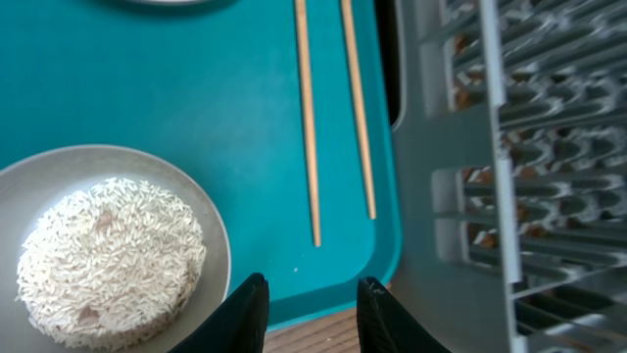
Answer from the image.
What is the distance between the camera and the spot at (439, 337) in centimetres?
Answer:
22.5 centimeters
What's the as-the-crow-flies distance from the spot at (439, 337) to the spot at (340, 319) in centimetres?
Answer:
7.1 centimeters
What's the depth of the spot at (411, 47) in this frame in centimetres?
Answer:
22.6 centimeters
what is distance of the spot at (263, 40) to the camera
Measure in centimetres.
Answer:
22.6 centimeters
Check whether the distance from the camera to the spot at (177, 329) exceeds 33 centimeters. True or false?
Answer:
false
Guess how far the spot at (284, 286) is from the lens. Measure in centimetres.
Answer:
22.4 centimeters
